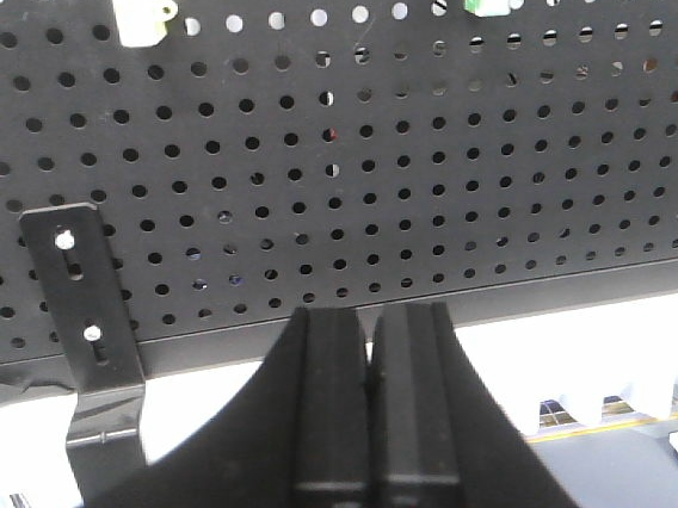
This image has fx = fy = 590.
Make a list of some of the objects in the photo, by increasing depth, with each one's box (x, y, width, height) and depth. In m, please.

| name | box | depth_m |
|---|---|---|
| black metal bracket | [87, 305, 490, 203] | 0.078 |
| black metal bracket | [20, 204, 126, 298] | 0.251 |

